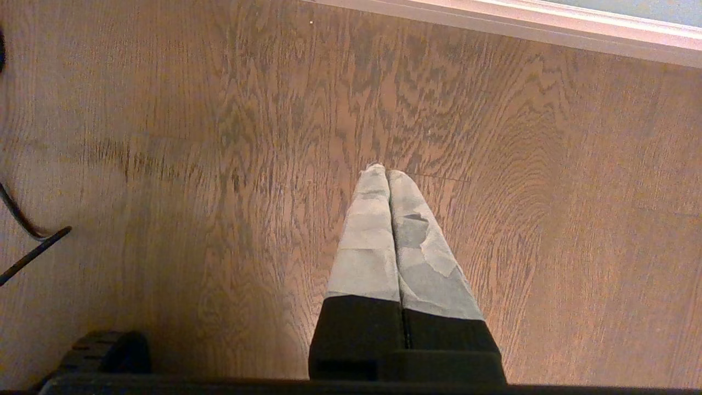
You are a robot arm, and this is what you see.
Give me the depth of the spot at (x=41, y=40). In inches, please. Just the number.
19.2

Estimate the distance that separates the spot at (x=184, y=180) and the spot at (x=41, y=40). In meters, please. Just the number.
0.270

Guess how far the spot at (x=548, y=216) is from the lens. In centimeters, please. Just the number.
54.1

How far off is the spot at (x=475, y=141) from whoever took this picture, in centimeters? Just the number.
52.1

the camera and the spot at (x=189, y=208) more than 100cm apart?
No

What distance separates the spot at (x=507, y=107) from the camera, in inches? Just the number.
20.3

